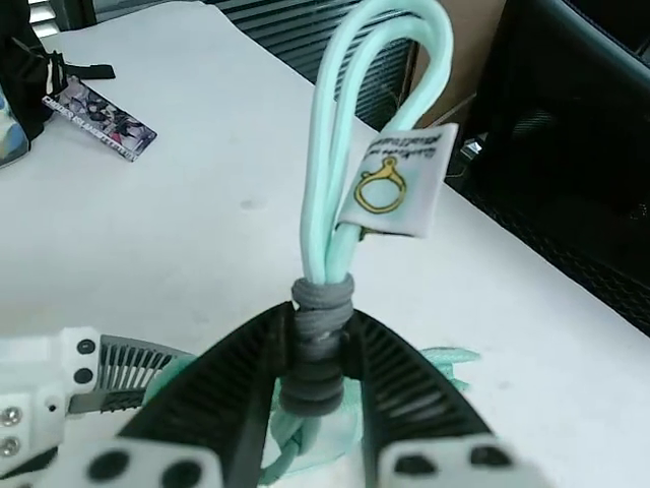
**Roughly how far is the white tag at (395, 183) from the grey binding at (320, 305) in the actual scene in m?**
approximately 0.039 metres

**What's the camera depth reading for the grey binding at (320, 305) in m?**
approximately 0.127 metres

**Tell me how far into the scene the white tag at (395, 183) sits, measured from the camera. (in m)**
approximately 0.125 metres

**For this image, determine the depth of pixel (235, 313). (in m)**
approximately 0.390 metres

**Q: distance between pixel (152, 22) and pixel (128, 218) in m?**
approximately 0.346 metres

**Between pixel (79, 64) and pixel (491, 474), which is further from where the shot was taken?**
pixel (79, 64)

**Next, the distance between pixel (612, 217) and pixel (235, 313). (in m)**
approximately 0.463 metres

